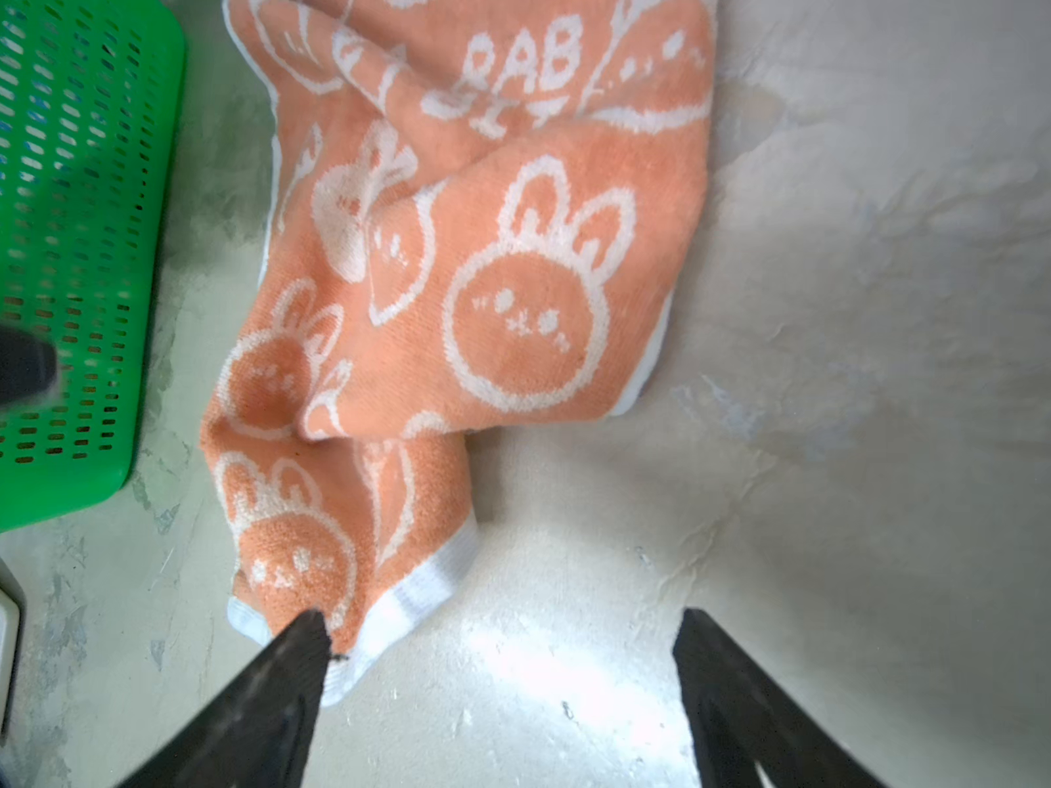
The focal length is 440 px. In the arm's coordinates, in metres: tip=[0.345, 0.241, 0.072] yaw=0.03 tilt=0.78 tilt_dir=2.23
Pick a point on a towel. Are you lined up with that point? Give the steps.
Towel: pixel (450, 302)
Spot straight below the gripper: (583, 577)
Error right in the picture ≈ -0.030 m
Error up in the picture ≈ 0.081 m
Picture right, in the arm's axes = (cos(yaw), sin(yaw)) = (cos(0.03), sin(0.03)) = (1.000, 0.030)
Picture up, in the arm's axes = (-sin(yaw), cos(yaw)) = (-0.030, 1.000)
Move = error right × picture right + error up × picture up = -0.030 × (1.000, 0.030) + 0.081 × (-0.030, 1.000) = (-0.032, 0.080) m
Goal = tip + move = (0.345, 0.241) + (-0.032, 0.080) = (0.313, 0.321) m
Distance to move = √((-0.032)² + 0.080²) = 0.086 m
Lined up (within 0.02 m)? 0.086 ≥ 0.02, so no
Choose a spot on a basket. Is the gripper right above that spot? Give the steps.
Basket: pixel (29, 94)
Spot straight below the gripper: (583, 577)
Error right in the picture ≈ -0.251 m
Error up in the picture ≈ 0.203 m
Picture right, in the arm's axes = (cos(yaw), sin(yaw)) = (cos(0.03), sin(0.03)) = (1.000, 0.030)
Picture up, in the arm's axes = (-sin(yaw), cos(yaw)) = (-0.030, 1.000)
Move = error right × picture right + error up × picture up = -0.251 × (1.000, 0.030) + 0.203 × (-0.030, 1.000) = (-0.257, 0.195) m
Goal = tip + move = (0.345, 0.241) + (-0.257, 0.195) = (0.088, 0.436) m
Distance to move = √((-0.257)² + 0.195²) = 0.323 m
Lined up (within 0.02 m)? 0.323 ≥ 0.02, so no
